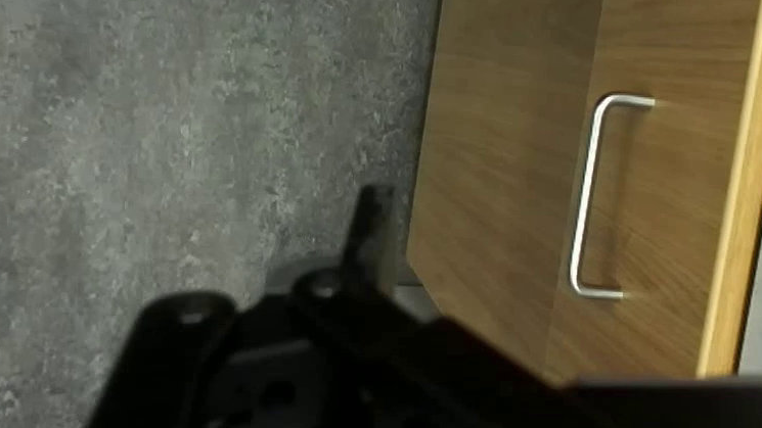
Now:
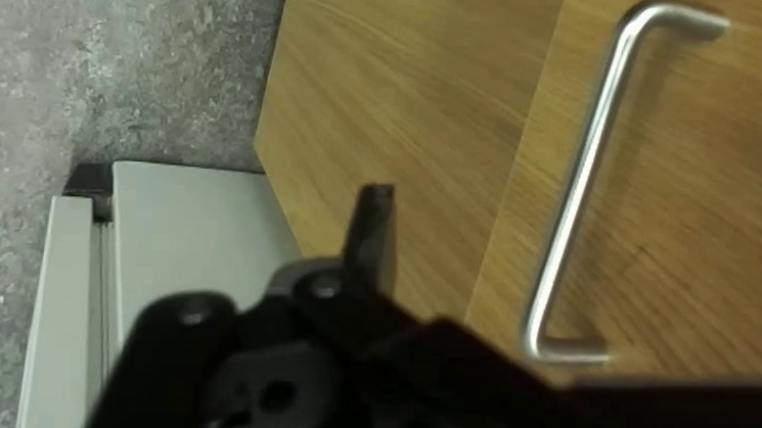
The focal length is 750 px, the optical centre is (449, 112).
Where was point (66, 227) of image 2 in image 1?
hidden
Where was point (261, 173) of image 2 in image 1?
[417, 279]
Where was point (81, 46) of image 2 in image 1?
[271, 190]
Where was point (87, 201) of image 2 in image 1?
hidden
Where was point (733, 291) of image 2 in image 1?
[668, 235]
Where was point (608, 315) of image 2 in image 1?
[620, 272]
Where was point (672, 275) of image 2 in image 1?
[645, 238]
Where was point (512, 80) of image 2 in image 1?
[576, 161]
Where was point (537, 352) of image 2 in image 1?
[578, 290]
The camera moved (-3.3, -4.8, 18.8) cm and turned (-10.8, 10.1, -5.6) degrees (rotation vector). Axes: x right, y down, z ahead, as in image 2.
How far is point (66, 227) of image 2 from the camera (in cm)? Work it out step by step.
Same point in image 1: hidden, so can't triangulate
Depth ≈ 74.9 cm
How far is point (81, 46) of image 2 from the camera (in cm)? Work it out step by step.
Same point in image 1: (271, 190)
Lens distortion: small
With the camera's turn undone = (271, 190) rotated by (10.8, -10.1, 5.6) degrees = (123, 23)
Parallax in x = 123 - 81 = 42 px
Pixels from centre = 123 - 449 = -326 px
Depth = (focal length · move right - pixels from centre · move ahead) / parallax = (750 · (-3.3) - (-326) · 18.8) / 42 = (-2475 - (-6128.8)) / 42 = 3653.8 / 42 = 87.0 cm
